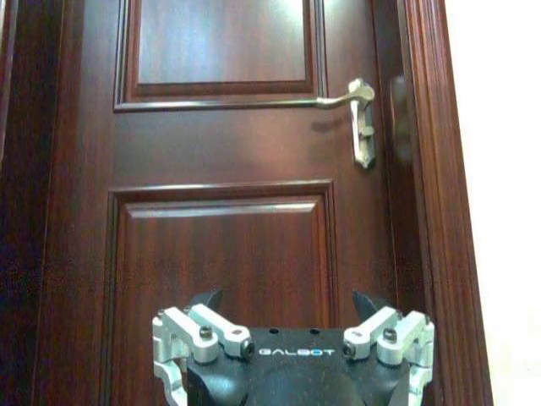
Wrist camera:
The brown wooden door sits 56.6cm from the camera.
